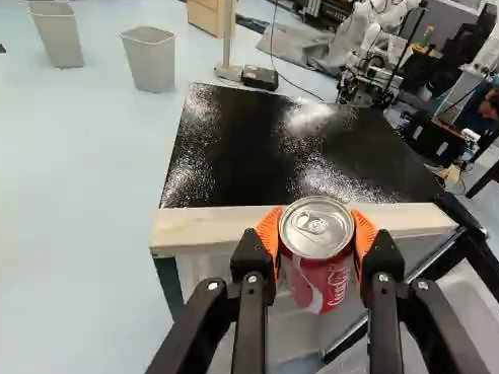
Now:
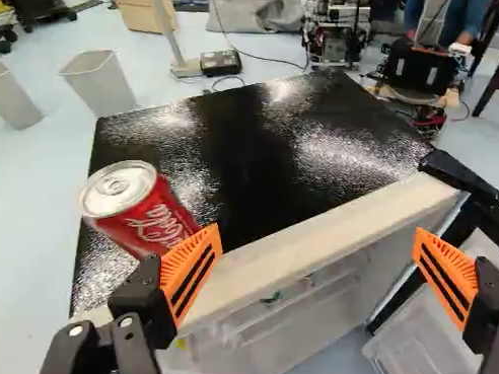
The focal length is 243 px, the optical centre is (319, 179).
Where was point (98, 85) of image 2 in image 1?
[149, 57]
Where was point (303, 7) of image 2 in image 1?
[347, 59]
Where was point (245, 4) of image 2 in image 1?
[296, 39]
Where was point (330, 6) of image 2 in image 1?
[370, 65]
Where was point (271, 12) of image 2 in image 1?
[316, 53]
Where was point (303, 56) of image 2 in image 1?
[334, 96]
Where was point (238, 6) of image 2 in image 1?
[290, 38]
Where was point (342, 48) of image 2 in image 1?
[369, 101]
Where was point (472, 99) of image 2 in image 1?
[469, 181]
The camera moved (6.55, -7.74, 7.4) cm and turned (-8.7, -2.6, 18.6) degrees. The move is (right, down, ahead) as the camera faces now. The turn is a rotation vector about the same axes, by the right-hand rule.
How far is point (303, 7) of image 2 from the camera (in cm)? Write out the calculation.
Match in image 1: (347, 59)
Lens distortion: small
Without the rotation = (347, 59) rotated by (8.7, 2.6, -18.6) degrees = (311, 4)
Shift in x = 311 − 303 = 8 px, too small to triangulate
Depth ≈ 203.7 cm
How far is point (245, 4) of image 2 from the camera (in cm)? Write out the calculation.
Match in image 1: (296, 39)
Lens distortion: small
Without the rotation = (296, 39) rotated by (8.7, 2.6, -18.6) degrees = (251, 2)
Shift in x = 251 − 245 = 6 px, too small to triangulate
Depth ≈ 323.4 cm
